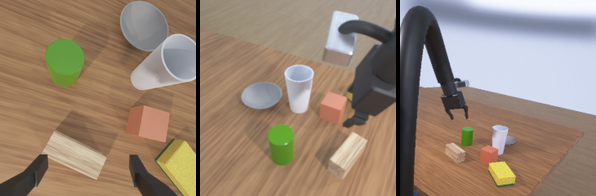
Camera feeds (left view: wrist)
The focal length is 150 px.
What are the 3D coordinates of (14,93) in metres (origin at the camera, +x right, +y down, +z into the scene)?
(-0.138, -0.008, 0.257)

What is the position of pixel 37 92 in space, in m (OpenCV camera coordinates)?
(-0.104, -0.010, 0.265)

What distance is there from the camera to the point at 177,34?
0.210 metres

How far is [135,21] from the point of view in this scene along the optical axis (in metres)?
0.328

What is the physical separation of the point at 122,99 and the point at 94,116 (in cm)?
6.7

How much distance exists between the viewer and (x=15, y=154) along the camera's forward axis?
9.63 inches

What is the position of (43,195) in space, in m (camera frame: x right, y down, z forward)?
(-0.087, 0.155, 0.245)

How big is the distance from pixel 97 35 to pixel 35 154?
0.809 ft

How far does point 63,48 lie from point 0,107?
143 millimetres

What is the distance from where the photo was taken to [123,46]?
0.318m

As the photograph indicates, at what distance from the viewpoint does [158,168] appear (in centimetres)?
29.7

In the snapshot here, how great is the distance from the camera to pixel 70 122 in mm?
271

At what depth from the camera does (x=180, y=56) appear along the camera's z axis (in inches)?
9.57

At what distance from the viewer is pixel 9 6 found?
0.275 m

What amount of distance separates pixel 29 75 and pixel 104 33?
0.167 metres

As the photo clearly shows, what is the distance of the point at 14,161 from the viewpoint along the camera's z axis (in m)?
0.243
